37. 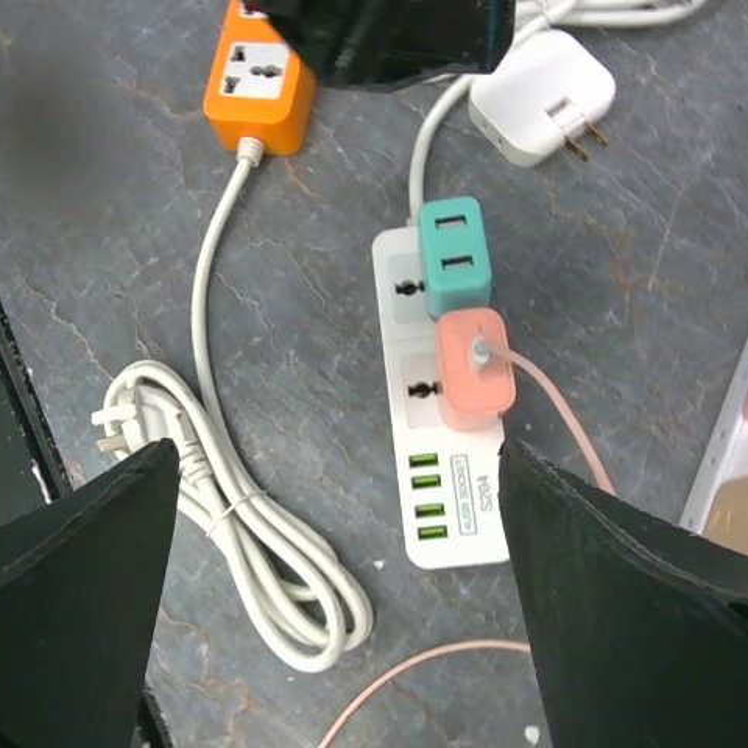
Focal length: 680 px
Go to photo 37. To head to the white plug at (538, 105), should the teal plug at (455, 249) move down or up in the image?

up

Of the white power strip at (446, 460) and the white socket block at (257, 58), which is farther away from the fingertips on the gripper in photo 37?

the white socket block

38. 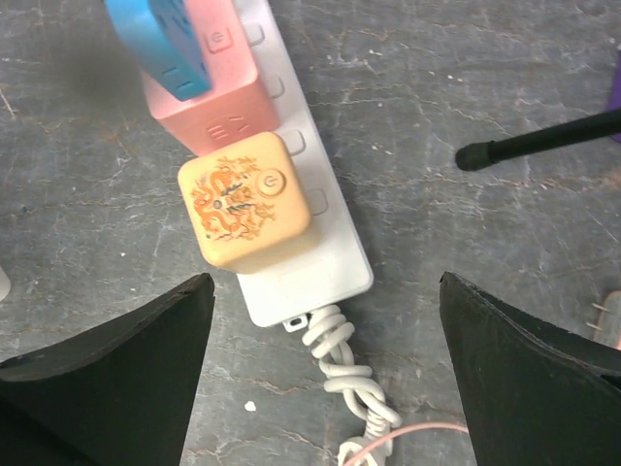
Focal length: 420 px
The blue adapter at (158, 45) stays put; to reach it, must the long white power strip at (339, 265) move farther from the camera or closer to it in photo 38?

closer

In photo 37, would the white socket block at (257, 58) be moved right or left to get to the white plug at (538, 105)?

right

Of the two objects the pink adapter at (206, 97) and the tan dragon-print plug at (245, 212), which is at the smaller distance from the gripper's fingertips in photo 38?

the tan dragon-print plug

